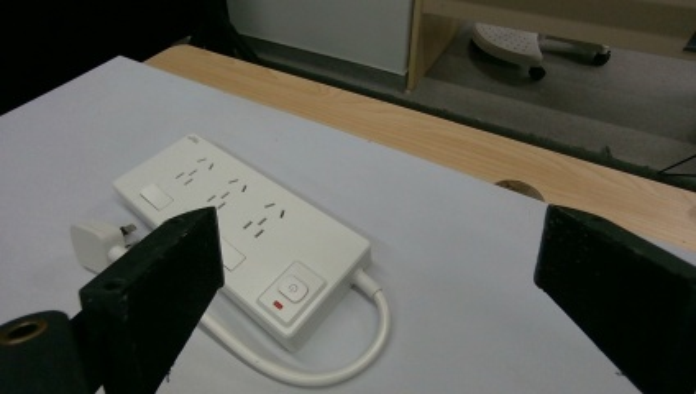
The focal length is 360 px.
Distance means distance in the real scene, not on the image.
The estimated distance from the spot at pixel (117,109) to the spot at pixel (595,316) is 48.8 centimeters.
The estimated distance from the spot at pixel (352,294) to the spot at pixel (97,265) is 18.8 centimeters.
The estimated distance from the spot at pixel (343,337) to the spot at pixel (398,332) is 3.5 centimeters.
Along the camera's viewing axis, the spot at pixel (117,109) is 41.8 centimeters out.
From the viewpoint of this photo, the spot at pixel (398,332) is 23.2 centimeters away.
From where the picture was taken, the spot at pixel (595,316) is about 7.9 centimeters away.
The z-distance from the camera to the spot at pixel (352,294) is 25.1 centimeters.
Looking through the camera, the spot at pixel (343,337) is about 23.2 centimeters away.
